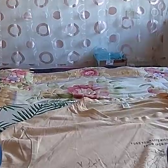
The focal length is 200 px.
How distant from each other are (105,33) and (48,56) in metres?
0.679

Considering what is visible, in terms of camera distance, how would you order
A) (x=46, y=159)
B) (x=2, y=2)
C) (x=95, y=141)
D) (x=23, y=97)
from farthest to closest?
(x=2, y=2), (x=23, y=97), (x=95, y=141), (x=46, y=159)

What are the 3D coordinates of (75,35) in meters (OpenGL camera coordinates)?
(-0.097, 0.529, -2.109)

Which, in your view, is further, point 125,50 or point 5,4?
point 125,50

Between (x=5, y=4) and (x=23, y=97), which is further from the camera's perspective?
(x=5, y=4)

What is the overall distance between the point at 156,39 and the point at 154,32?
82mm

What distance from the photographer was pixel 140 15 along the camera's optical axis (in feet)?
6.804

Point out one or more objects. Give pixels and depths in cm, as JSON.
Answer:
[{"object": "bed", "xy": [88, 82], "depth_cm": 134.5}, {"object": "beige T-shirt", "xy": [88, 159], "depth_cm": 30.1}]

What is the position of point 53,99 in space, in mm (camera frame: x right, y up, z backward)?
(-176, -85, -1114)

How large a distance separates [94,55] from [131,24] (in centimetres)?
54.9

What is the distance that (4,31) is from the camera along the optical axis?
6.570 feet

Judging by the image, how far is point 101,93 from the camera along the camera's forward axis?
118.5 centimetres

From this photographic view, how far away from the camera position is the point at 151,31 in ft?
7.034

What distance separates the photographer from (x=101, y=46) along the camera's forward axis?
85.85 inches

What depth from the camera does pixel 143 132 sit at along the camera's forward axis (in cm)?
36.7

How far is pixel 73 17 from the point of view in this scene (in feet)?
6.686

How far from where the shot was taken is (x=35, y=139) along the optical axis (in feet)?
1.138

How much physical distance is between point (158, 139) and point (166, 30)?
2.137 m
